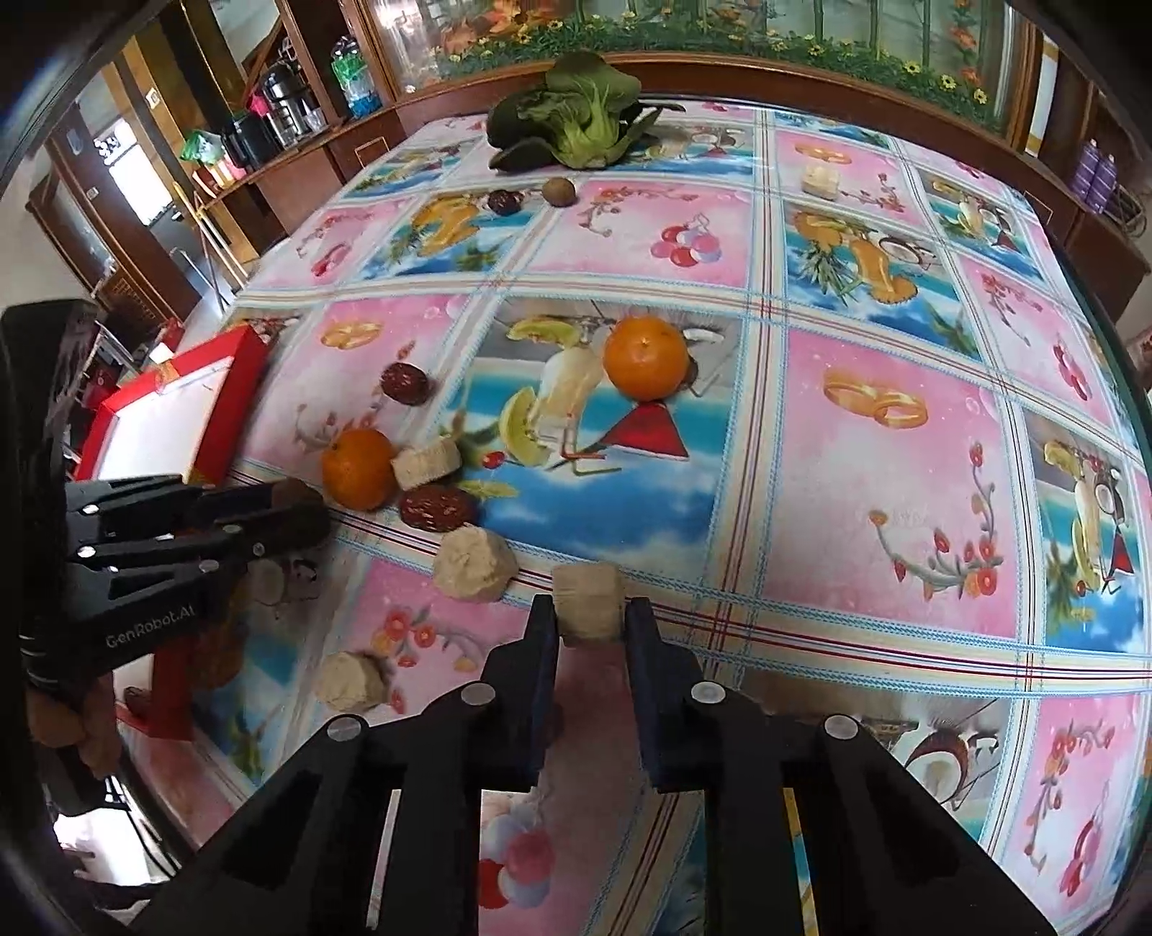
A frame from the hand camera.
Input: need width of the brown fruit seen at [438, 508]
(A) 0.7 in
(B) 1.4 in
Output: (A)
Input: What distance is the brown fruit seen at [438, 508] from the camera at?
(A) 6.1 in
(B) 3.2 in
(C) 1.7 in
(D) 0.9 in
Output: (A)
